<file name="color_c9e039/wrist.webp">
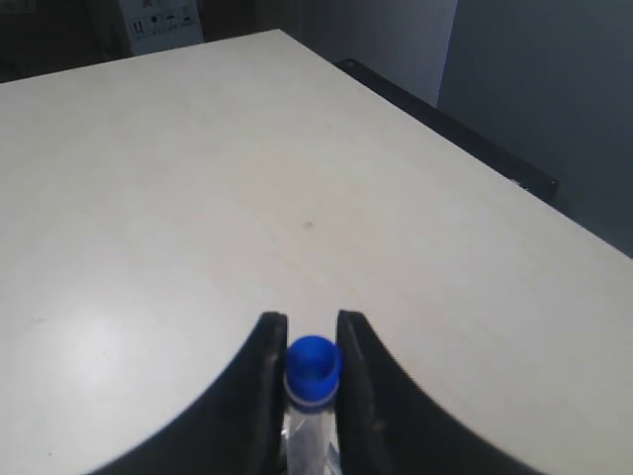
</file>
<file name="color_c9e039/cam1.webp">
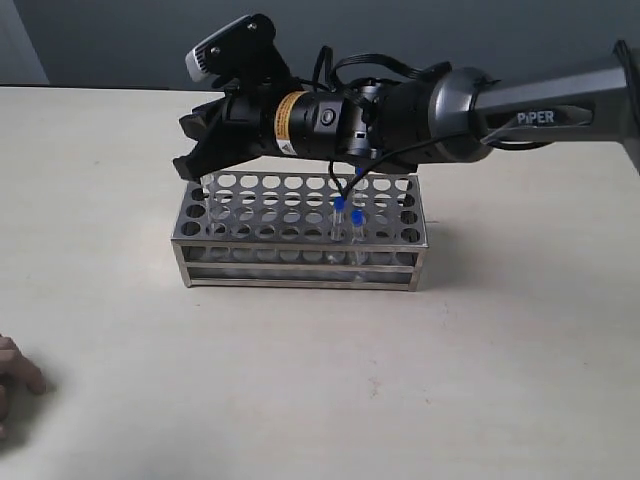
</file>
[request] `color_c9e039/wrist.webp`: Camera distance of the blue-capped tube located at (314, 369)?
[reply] About 11.0 cm.
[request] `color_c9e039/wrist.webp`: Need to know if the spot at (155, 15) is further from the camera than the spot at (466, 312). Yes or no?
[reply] Yes.
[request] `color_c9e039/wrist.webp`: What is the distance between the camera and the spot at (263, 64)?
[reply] About 64.6 cm.
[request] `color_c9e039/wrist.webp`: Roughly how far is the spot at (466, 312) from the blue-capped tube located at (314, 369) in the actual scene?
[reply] About 25.5 cm.
